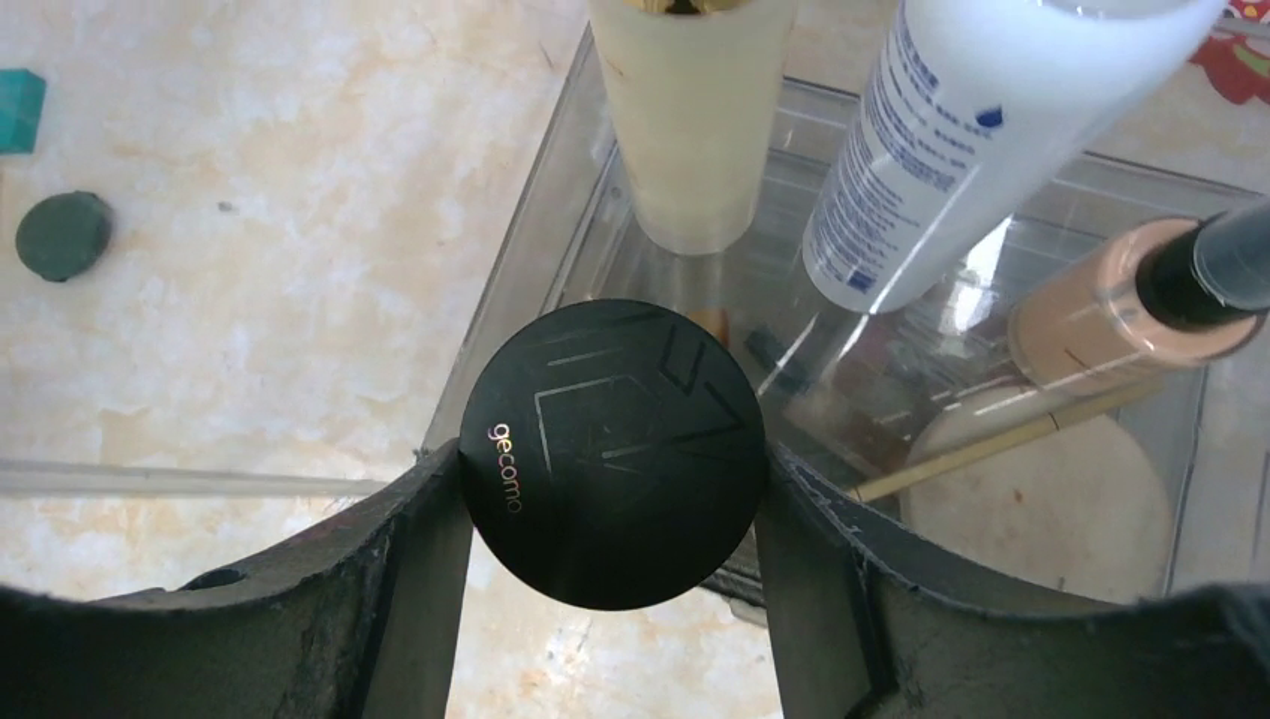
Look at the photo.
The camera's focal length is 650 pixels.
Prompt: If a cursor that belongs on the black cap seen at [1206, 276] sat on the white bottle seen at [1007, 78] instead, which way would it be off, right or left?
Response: Left.

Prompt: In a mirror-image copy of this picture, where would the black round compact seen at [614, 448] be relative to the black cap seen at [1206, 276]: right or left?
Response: Right.

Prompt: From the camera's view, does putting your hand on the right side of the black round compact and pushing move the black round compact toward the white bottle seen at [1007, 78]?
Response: No.

